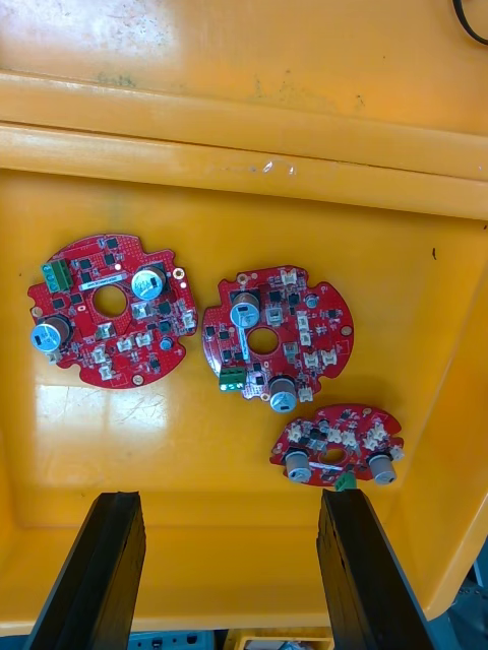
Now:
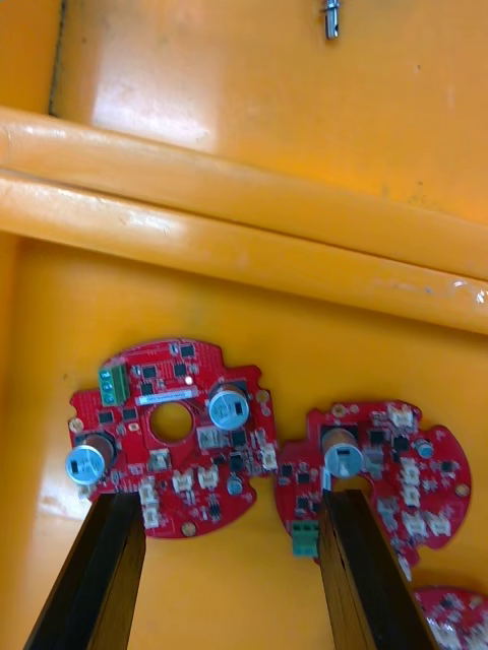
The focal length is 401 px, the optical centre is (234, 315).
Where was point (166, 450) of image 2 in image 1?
[109, 323]
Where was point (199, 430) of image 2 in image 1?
[133, 305]
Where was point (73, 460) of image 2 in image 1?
[36, 335]
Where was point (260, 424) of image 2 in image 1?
[180, 295]
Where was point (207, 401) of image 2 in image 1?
[132, 281]
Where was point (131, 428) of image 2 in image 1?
[80, 309]
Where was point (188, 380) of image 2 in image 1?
[117, 266]
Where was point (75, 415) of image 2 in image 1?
[34, 304]
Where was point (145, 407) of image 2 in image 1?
[87, 292]
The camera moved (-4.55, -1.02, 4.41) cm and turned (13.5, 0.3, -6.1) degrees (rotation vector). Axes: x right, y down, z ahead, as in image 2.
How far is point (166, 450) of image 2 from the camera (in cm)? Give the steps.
In image 1: (109, 323)
Lens distortion: small
Corrected for the turn = (109, 323) rotated by (-13.5, -0.3, 6.1) degrees = (98, 406)
Disparity in x = 98 − 166 = -68 px
Pixels from centre = 98 − 234 = -136 px
Depth = (focal length × move right − pixels from centre × move ahead) / disparity = (401 × (-4.55) − (-136) × 4.41) / (-68) = (-1824.55 − (-599.76)) / (-68) = -1224.79 / (-68) = 18.0 cm
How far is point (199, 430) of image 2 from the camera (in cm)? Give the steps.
In image 1: (133, 305)
Lens distortion: small
Corrected for the turn = (133, 305) rotated by (-13.5, -0.3, 6.1) degrees = (125, 389)
Disparity in x = 125 − 199 = -74 px
Pixels from centre = 125 − 234 = -109 px
Depth = (focal length × move right − pixels from centre × move ahead) / disparity = (401 × (-4.55) − (-109) × 4.41) / (-74) = (-1824.55 − (-480.69)) / (-74) = -1343.86 / (-74) = 18.2 cm
